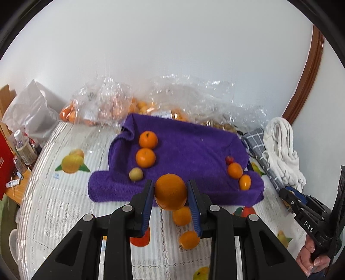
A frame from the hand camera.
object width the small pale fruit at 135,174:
2.7 centimeters.
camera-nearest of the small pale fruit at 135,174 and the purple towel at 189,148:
The small pale fruit.
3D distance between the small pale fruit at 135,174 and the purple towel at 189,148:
15.8 centimeters.
